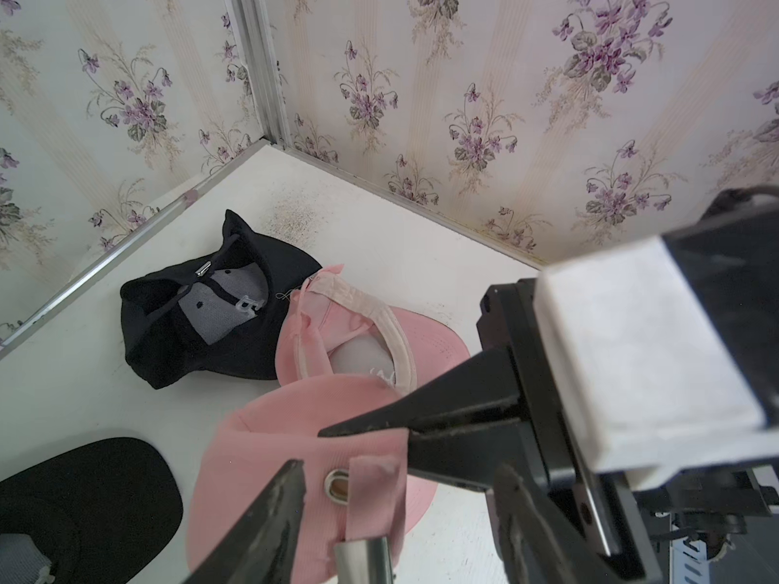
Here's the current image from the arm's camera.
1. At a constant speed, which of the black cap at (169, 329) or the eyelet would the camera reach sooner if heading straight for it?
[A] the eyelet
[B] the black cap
A
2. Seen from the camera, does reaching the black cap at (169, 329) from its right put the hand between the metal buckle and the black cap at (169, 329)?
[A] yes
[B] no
A
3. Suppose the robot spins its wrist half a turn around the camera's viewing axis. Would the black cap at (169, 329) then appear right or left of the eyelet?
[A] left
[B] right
B
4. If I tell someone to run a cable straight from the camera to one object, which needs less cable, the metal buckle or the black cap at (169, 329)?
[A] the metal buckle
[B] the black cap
A
